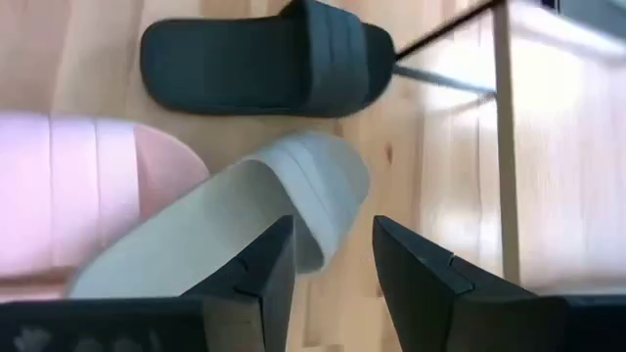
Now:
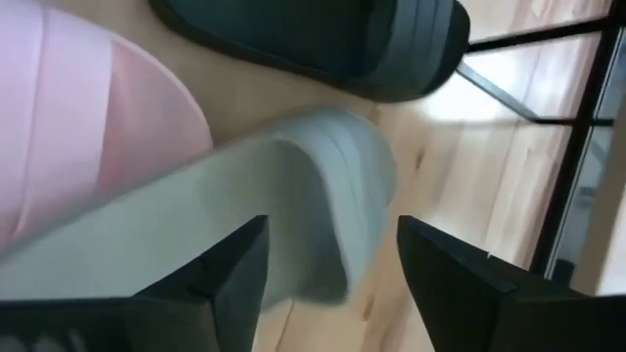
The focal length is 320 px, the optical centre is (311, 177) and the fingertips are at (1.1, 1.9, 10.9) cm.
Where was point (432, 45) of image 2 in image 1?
[355, 66]
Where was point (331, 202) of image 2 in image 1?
[295, 200]
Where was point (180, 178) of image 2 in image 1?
[187, 197]
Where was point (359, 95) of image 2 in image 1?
[320, 117]
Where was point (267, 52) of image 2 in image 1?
[237, 106]
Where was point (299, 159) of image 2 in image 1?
[266, 171]
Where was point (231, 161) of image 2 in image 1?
[219, 183]
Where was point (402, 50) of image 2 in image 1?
[327, 77]
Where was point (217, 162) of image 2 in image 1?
[209, 186]
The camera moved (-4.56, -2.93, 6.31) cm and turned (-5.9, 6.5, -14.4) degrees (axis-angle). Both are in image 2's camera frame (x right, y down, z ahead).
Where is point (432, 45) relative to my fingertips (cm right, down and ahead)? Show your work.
In image 1: (355, 66)
Lens distortion: small
Corrected for the turn = (355, 66) rotated by (5.9, -6.5, 14.4) degrees = (351, 40)
Parallax in x = 351 - 432 = -81 px
Pixels from centre = 351 - 311 = 40 px
Depth = (focal length * move right - pixels from centre * move ahead) / parallax = (320 * (-4.56) - 40 * 6.31) / (-81) = (-1459.2 - 252.4) / (-81) = -1711.6 / (-81) = 21.1 cm
Right of the camera ≈ 8.1 cm
Down from the camera ≈ -8.8 cm
From the fingertips = (right, down, depth) - fingertips = (8.1, -8.8, 21.1) - (1.1, 1.9, 10.9) = (7.0, -10.7, 10.2) cm
Would the fingertips close on that exact spot? no
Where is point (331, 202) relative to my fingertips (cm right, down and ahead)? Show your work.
In image 1: (295, 200)
Lens distortion: small
Corrected for the turn = (295, 200) rotated by (5.9, -6.5, 14.4) degrees = (257, 158)
Parallax in x = 257 - 331 = -74 px
Pixels from centre = 257 - 311 = -54 px
Depth = (focal length * move right - pixels from centre * move ahead) / parallax = (320 * (-4.56) - (-54) * 6.31) / (-74) = (-1459.2 - (-340.74)) / (-74) = -1118.46 / (-74) = 15.1 cm
Right of the camera = (x - centre x) * depth / focal length = (331 - 311) * 15.1 / 320 = 0.9 cm
Down from the camera = (y - centre y) * depth / focal length = (202 - 177) * 15.1 / 320 = 1.2 cm
From the fingertips = (right, down, depth) - fingertips = (0.9, 1.2, 15.1) - (1.1, 1.9, 10.9) = (-0.2, -0.7, 4.2) cm
Would the fingertips close on that exact spot? no
